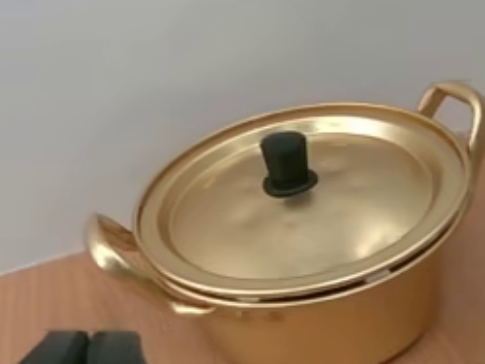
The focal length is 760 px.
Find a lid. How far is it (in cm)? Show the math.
Pixel: (304, 199)
Edges: (136, 234), (470, 167)
Span in pixels = √((470 - 136)² + (234 - 167)²) = 341 px
Physical span ≈ 16.9 cm
Distance = focal length · physical span / span in pixels = 760 · 16.9 / 341 = 37.7 cm
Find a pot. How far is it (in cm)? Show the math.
Pixel: (291, 234)
Edges: (119, 277), (461, 217)
Span in pixels = √((461 - 119)² + (277 - 217)²) = 347 px
Physical span ≈ 16.0 cm
Distance = focal length · physical span / span in pixels = 760 · 16.0 / 347 = 35.0 cm
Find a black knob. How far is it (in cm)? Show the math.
Pixel: (283, 146)
Edges: (280, 133), (293, 196)
Span in pixels = √((293 - 280)² + (196 - 133)²) = 64 px
Physical span ≈ 3.3 cm
Distance = focal length · physical span / span in pixels = 760 · 3.3 / 64 = 39.2 cm
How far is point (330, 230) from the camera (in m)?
0.35
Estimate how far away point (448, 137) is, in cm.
38.3
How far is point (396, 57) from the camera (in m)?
0.50
